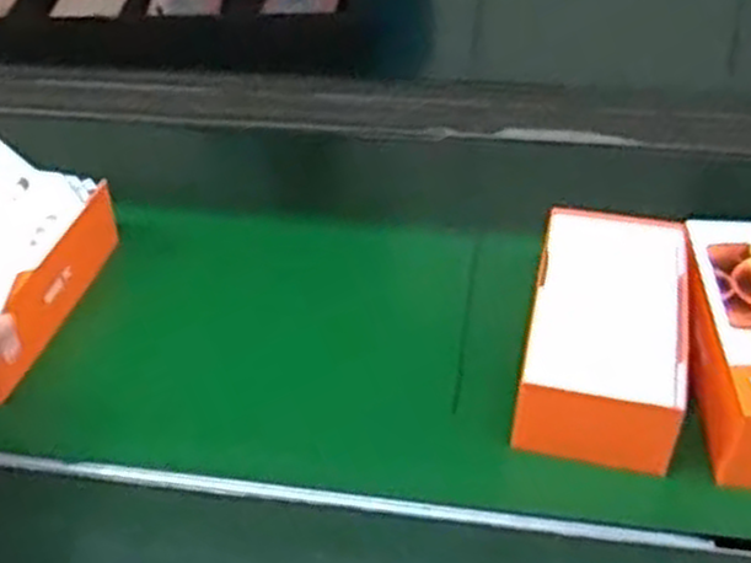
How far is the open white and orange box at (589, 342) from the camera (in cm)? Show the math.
Opposite edges: (630, 216), (588, 464)
Physical span ≈ 15.4 cm
Span in pixels = √((630 − 588)² + (464 − 216)²) = 252 px
Focal length ≈ 980 px
Distance = focal length × physical span / span in pixels = 980 × 15.4 / 252 = 59.9 cm
